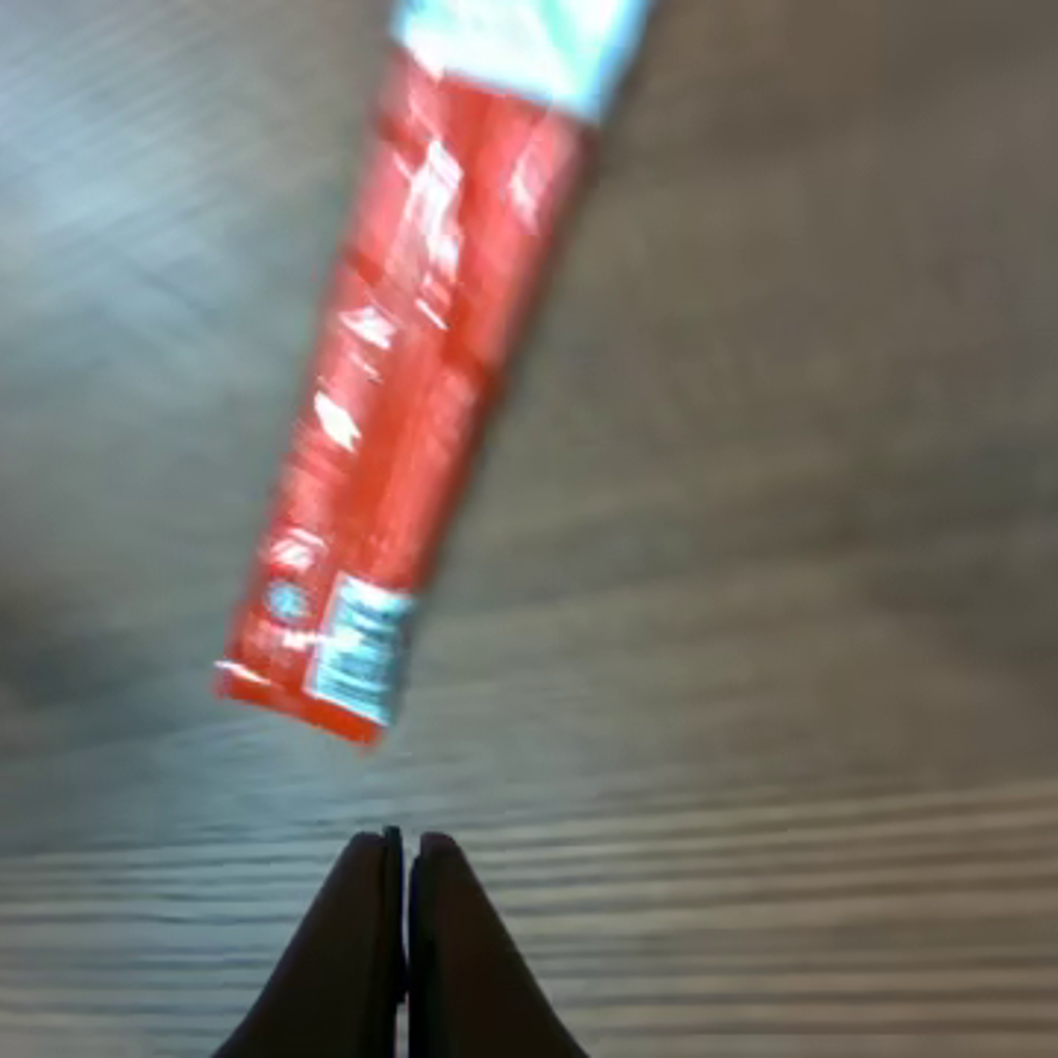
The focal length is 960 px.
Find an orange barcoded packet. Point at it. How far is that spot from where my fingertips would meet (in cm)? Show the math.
Where the fingertips would meet: pixel (400, 876), depth ≈ 9.5 cm
Orange barcoded packet: pixel (506, 63), depth ≈ 13.9 cm
Forward = object depth − fingertip depth = 13.9 − 9.5 = 4.4 cm
Right of the fingertips ≈ 1.5 cm
Down from the fingertips ≈ -10.3 cm
Straight-line distance = √(forward² + right² + down²) = √(4.4² + 1.5² + (-10.3)²) = 11.3 cm
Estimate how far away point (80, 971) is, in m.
0.26
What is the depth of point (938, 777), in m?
0.16
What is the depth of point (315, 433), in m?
0.17
